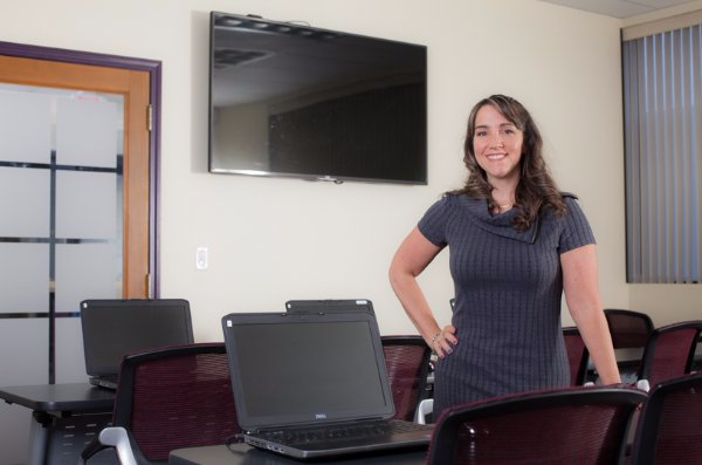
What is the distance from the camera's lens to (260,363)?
1830mm

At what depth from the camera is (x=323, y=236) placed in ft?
17.2

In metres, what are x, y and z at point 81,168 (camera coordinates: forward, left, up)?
(4.62, 1.33, 0.32)

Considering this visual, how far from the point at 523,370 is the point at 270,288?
3.00m

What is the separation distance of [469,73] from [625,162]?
151cm

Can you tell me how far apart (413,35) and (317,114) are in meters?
0.89

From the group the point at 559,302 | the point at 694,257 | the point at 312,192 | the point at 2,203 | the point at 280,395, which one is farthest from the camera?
the point at 694,257

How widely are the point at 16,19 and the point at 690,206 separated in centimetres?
431

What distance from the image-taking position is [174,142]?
15.6ft

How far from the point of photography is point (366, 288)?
5.38m

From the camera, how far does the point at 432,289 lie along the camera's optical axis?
5.68m

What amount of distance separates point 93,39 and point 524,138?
2882 mm

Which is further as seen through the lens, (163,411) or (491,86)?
(491,86)

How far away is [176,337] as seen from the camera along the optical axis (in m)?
3.77

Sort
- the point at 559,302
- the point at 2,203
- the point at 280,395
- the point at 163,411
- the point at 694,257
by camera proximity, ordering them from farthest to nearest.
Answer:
the point at 694,257 → the point at 2,203 → the point at 163,411 → the point at 559,302 → the point at 280,395

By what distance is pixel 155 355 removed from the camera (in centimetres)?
255

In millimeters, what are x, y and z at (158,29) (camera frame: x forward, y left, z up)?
(4711, 968, 1018)

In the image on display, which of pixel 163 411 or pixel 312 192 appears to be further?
pixel 312 192

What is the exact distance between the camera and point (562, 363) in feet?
7.22

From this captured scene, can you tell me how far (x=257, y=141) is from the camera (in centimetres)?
491

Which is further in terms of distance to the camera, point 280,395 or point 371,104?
point 371,104

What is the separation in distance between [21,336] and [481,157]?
2.93m

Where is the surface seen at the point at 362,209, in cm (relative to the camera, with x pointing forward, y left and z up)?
(539, -6, 13)
